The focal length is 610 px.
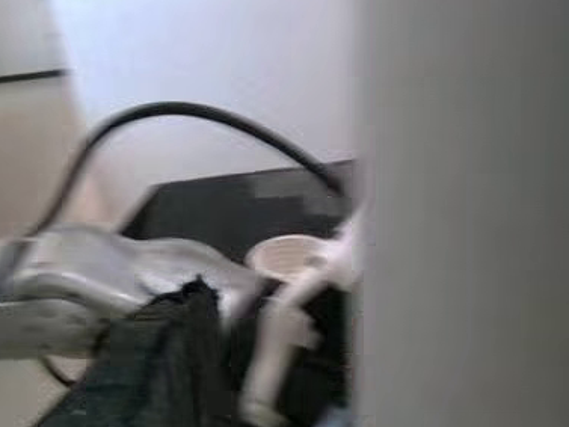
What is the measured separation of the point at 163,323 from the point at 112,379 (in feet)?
0.047

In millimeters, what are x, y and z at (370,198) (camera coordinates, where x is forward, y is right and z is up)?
(60, 8, 1)

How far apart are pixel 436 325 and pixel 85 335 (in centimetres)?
22.8

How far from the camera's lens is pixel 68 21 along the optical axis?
3.013 feet

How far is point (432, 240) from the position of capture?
5.7cm

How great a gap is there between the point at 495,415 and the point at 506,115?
0.103 ft

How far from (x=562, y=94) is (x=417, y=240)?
0.72 inches

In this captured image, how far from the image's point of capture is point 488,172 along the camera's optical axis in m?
0.052

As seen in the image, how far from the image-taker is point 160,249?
274 millimetres

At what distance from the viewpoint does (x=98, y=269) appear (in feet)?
0.856

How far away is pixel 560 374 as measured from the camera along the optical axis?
0.058m

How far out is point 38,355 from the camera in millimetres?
274

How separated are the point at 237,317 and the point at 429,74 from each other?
20.0cm

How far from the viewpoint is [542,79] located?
0.158ft

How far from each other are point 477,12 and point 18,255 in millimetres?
257

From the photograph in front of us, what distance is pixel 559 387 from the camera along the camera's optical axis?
5.8 cm

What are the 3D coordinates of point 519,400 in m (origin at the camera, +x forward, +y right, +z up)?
(0.060, 0.024, -0.019)

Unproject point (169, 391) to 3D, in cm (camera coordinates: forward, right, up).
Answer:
(8.0, -1.5, -2.3)
